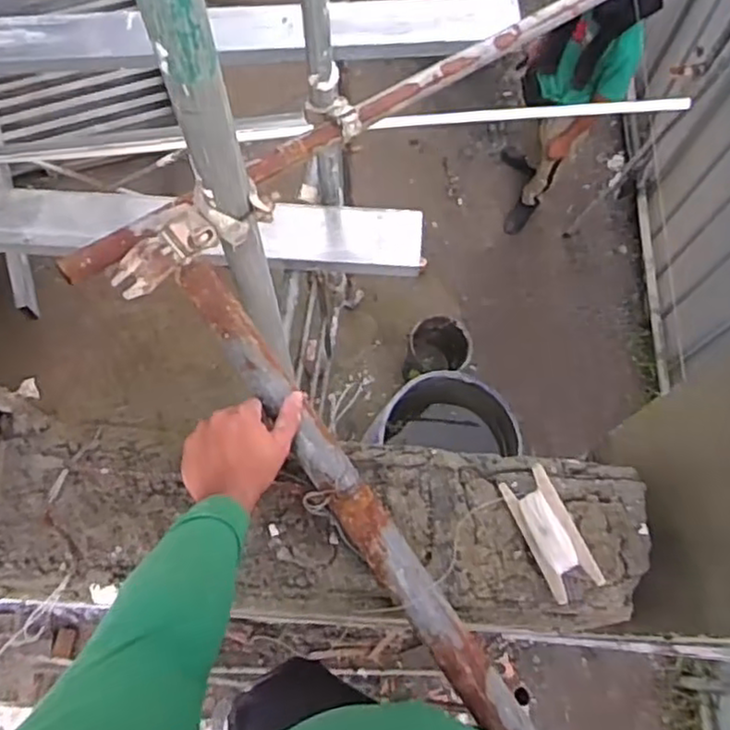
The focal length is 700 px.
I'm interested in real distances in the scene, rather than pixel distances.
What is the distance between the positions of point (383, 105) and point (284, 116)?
0.45 meters

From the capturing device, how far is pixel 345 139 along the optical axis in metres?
1.32

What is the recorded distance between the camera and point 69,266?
115.1 cm

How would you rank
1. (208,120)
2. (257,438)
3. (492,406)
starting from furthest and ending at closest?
(492,406)
(257,438)
(208,120)

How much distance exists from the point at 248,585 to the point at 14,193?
1.22m

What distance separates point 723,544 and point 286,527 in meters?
0.47

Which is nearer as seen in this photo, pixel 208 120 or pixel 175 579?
pixel 175 579

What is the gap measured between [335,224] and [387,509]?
3.193ft

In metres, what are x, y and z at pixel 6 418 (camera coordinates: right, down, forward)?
(-0.431, 0.064, 0.837)

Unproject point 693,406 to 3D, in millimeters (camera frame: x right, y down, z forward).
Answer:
(381, 48, 807)

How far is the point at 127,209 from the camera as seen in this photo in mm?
1618

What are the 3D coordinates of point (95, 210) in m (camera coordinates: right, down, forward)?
(-0.620, -0.356, 1.600)

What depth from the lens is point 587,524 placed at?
0.81 metres

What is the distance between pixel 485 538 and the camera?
80.5cm

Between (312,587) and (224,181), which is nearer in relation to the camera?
(224,181)

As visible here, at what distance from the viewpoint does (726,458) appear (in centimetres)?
73.3

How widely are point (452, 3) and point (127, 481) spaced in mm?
1531

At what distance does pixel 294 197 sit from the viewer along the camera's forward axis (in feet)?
5.28

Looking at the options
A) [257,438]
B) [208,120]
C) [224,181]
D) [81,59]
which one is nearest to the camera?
[208,120]

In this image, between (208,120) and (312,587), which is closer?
(208,120)

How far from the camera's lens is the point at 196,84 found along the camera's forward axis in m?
0.55

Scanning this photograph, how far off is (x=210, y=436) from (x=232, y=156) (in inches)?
11.22

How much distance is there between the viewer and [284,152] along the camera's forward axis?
128.0cm
